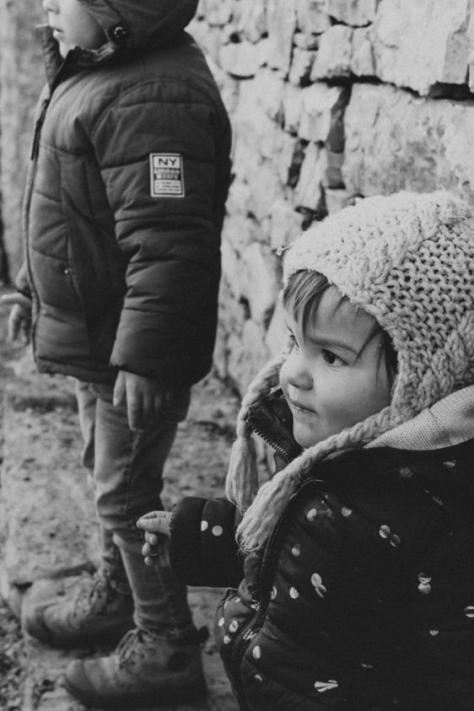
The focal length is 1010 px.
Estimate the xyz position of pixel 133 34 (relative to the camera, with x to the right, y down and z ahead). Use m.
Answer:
(-0.21, -0.66, 2.08)

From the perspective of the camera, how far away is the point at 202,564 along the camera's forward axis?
5.50 ft

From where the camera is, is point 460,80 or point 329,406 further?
point 460,80

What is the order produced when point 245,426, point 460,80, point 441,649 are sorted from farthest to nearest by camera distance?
point 460,80, point 245,426, point 441,649

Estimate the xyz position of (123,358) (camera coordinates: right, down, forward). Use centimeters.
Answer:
(-23, 1, 203)

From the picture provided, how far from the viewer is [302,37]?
290cm

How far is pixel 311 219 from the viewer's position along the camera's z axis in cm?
286

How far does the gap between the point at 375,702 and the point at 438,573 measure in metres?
0.21

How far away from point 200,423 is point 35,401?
689mm

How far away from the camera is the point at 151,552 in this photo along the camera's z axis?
1.74 meters

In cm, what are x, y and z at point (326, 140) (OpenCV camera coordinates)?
(23, -56, 262)

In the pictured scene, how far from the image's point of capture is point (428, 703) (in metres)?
1.31

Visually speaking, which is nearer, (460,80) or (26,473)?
(460,80)

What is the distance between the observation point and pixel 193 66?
2.14 m

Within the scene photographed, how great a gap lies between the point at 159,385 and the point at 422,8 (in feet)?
3.01

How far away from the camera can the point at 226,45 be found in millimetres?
3938

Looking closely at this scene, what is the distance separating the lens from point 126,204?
2.02 meters

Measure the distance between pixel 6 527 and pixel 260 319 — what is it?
1109 mm

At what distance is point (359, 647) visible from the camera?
1330mm

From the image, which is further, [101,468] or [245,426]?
[101,468]

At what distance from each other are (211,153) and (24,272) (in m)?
0.70

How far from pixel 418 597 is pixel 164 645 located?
1.14 m

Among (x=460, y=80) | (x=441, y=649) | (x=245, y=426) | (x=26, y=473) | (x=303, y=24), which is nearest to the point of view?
(x=441, y=649)
